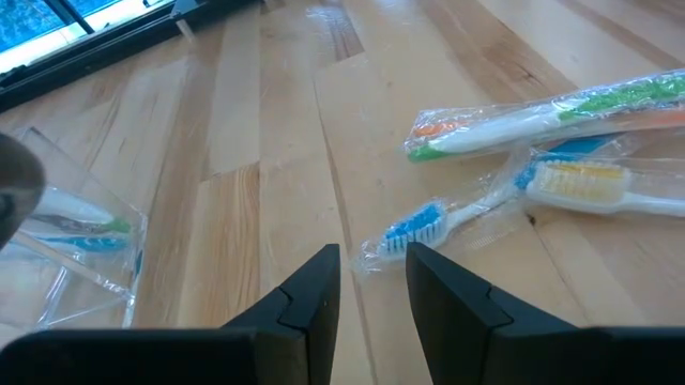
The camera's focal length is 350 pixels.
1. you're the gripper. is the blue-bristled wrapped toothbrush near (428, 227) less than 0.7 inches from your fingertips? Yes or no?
no
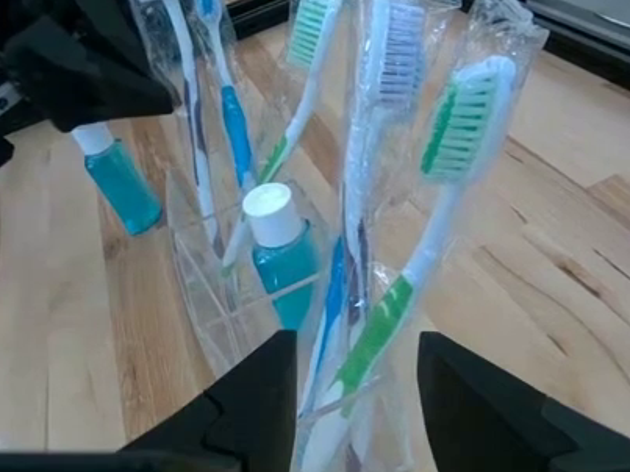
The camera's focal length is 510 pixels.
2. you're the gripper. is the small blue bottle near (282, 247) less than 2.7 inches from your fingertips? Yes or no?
no
